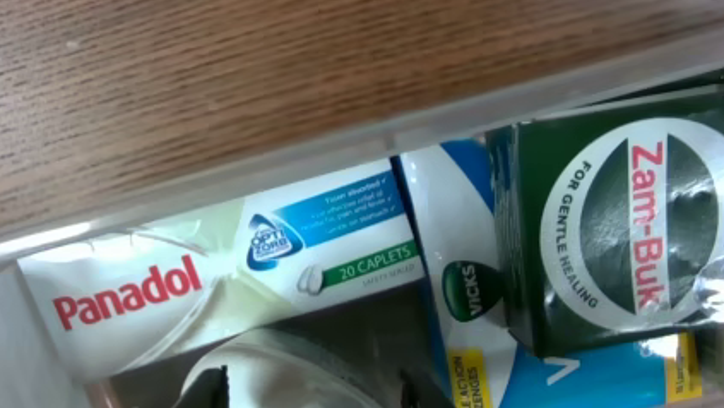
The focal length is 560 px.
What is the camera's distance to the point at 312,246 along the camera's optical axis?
0.165 m

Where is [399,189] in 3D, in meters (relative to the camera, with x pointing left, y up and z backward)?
(-0.010, 0.004, -0.162)

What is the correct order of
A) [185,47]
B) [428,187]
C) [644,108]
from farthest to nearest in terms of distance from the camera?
[185,47] > [428,187] > [644,108]

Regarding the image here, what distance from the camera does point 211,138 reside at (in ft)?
0.617

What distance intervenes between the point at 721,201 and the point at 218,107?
0.149m

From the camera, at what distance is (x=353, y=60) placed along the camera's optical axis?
0.612 ft

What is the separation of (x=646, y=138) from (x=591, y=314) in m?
0.047

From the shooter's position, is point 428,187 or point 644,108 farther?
point 428,187

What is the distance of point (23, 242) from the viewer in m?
0.190

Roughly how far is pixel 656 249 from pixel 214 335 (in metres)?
0.125

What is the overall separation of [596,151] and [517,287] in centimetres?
4.1

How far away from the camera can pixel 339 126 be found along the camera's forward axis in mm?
191

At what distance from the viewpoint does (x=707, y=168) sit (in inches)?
5.62

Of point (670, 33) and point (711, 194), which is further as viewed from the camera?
point (670, 33)

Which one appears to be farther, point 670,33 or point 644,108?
point 670,33

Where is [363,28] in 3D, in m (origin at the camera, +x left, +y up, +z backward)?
(0.000, 0.058, -0.185)

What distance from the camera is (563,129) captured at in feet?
0.449

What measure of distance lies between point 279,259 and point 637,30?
0.465 ft

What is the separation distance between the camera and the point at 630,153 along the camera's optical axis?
0.138 m

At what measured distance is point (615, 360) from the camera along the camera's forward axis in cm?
17.4

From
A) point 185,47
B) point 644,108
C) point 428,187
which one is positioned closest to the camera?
point 644,108

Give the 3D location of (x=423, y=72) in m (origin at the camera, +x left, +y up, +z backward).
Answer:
(-0.020, 0.044, -0.190)

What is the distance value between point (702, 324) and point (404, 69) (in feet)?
0.375
